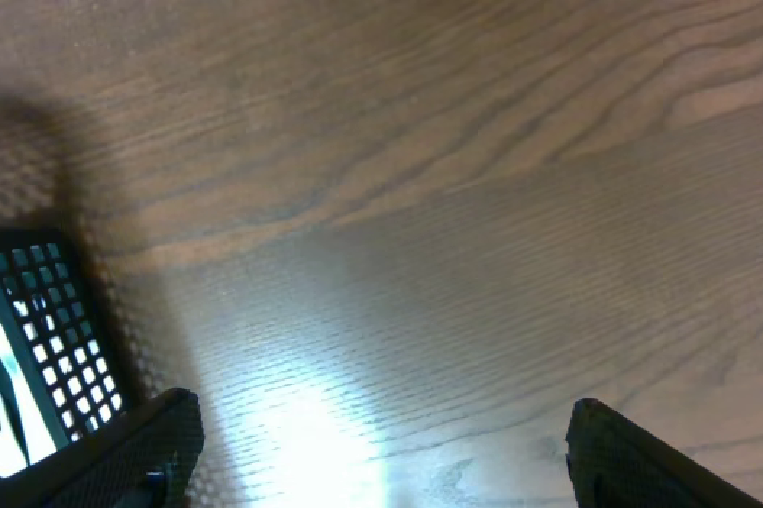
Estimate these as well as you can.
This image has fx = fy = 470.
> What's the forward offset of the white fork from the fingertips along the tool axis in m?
0.147 metres.
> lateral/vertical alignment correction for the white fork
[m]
0.246 metres to the left; 0.169 metres down.
